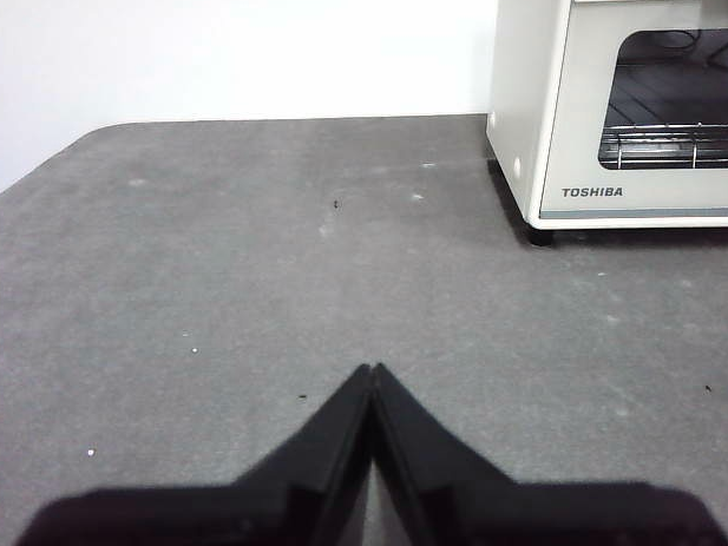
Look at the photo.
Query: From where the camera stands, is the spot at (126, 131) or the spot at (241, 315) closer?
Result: spot at (241, 315)
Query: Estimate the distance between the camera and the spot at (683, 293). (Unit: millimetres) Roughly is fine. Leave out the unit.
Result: 358
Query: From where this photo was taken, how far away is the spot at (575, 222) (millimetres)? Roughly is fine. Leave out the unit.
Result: 384
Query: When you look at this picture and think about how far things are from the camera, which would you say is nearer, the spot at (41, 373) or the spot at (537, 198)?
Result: spot at (41, 373)
